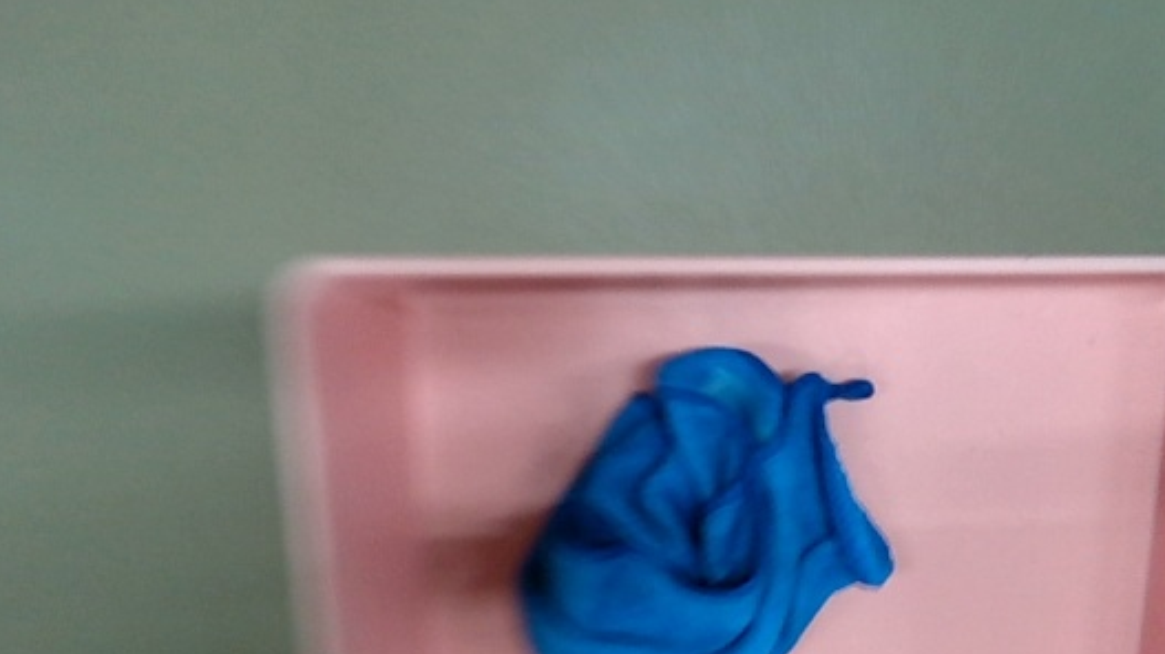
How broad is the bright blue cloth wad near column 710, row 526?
13.4cm.
